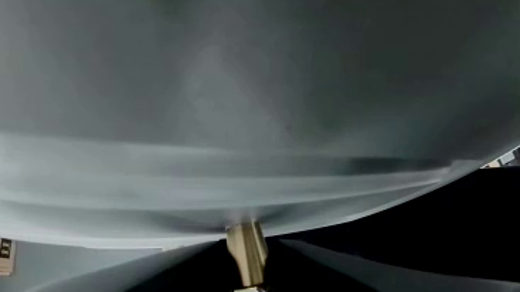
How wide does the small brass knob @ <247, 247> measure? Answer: ~1.6 centimetres.
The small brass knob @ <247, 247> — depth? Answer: ~9.4 centimetres.
